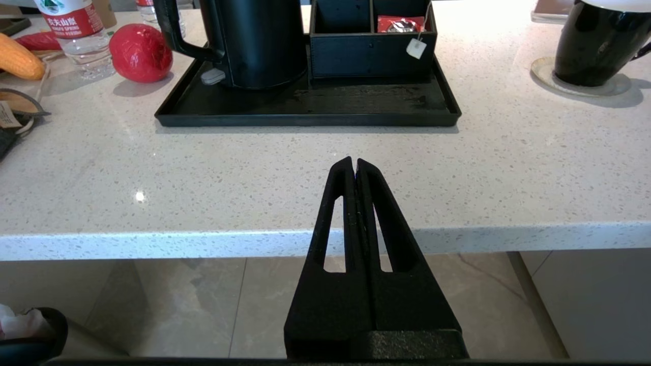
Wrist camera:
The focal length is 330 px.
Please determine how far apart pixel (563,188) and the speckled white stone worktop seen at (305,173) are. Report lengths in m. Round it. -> 0.25 m
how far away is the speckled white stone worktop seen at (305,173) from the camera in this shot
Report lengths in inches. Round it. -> 13 in
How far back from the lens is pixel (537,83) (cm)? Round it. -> 44 cm
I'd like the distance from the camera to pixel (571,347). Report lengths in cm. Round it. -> 92 cm
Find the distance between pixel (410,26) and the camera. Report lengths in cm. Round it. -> 46 cm
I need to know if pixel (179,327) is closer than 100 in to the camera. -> Yes
